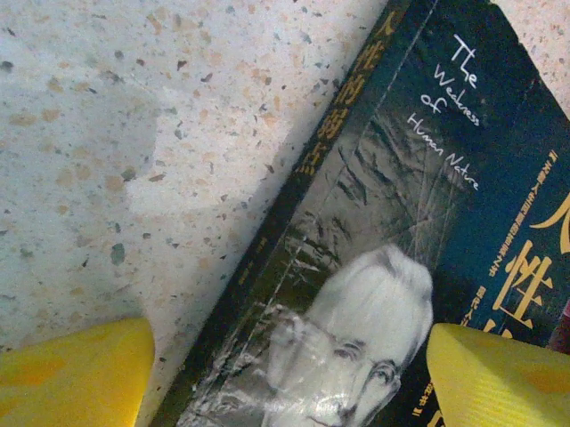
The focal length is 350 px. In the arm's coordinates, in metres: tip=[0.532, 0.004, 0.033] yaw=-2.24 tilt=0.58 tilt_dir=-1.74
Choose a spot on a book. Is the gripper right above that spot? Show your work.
Book: at (402, 222)
Going straight down, the gripper lands at: (280, 331)
Error right in the image ≈ 0.042 m
Error up in the image ≈ 0.027 m
Image right, in the arm's axes = (cos(yaw), sin(yaw)) = (cos(-2.24), sin(-2.24)) = (-0.620, -0.784)
Image up, in the arm's axes = (-sin(yaw), cos(yaw)) = (0.784, -0.620)
Move = error right × image right + error up × image up = 0.042 × (-0.620, -0.784) + 0.027 × (0.784, -0.620) = (-0.005, -0.050) m
Target = tip + move = (0.532, 0.004) + (-0.005, -0.050) = (0.527, -0.046) m
Length of the move = √((-0.005)² + (-0.050)²) = 0.050 m
Lined up (within 0.02 m)? 0.050 ≥ 0.02, so no
